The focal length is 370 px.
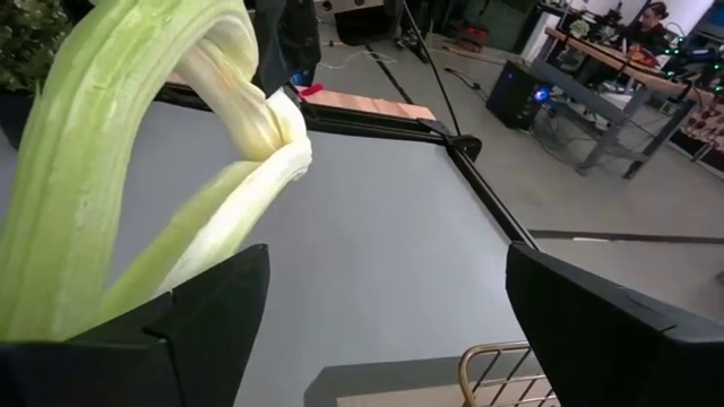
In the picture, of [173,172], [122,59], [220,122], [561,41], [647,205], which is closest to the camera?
[122,59]

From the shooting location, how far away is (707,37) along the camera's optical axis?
10.028 feet

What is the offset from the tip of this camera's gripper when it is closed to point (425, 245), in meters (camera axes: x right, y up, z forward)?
(0.073, -0.036, 0.359)

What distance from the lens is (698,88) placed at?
2985 mm

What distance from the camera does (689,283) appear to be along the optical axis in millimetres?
2211

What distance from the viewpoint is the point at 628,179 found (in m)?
3.277

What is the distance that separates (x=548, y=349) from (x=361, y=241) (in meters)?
0.357

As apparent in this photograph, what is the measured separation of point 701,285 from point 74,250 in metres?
3.076

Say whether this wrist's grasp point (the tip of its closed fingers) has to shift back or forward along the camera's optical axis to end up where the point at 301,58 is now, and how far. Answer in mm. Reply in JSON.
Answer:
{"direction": "forward", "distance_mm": 111}

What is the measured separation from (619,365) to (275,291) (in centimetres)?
32.0

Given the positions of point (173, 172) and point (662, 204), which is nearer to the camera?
point (173, 172)

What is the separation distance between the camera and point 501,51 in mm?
4555

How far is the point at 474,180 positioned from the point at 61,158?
604mm

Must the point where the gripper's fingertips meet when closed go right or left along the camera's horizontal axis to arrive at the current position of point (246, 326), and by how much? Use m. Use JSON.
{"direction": "left", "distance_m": 0.038}

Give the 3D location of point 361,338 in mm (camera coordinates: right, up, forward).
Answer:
(1, -125, 340)

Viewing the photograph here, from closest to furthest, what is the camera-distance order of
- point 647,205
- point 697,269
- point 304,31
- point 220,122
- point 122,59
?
point 122,59 → point 304,31 → point 220,122 → point 697,269 → point 647,205

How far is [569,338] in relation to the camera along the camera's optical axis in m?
0.079

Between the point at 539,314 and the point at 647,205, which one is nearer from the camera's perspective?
the point at 539,314

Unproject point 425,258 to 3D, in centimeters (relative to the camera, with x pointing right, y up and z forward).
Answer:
(8.0, -6.7, 44.9)

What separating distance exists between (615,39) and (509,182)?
1933 mm

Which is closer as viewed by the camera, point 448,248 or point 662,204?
point 448,248

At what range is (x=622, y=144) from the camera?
3.357 m

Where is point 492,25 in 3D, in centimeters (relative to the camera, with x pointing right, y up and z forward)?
(159.8, 214.1, 440.9)

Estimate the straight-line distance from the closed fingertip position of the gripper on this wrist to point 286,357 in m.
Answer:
0.237

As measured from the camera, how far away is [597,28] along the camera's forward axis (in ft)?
10.940

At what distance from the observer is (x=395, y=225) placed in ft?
1.578

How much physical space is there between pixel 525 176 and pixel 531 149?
0.587 m
